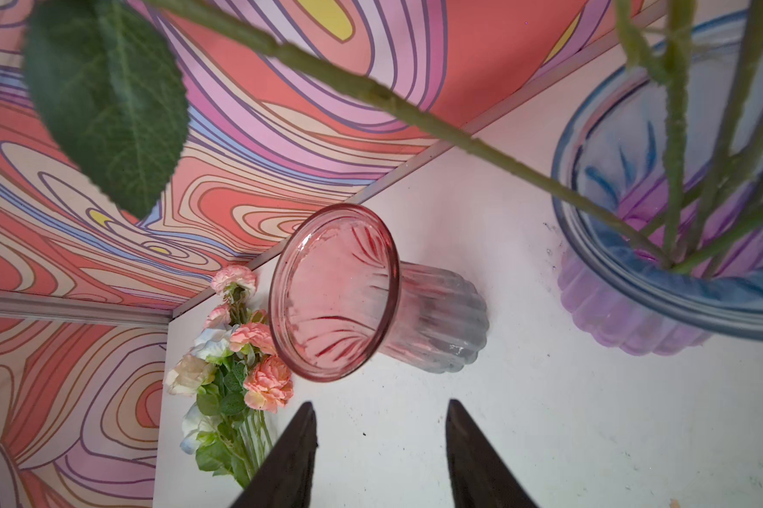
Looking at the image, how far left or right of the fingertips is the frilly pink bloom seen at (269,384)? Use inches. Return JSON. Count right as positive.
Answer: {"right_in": -5.8}
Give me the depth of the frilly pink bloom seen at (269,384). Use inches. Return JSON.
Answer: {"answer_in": 16.5}
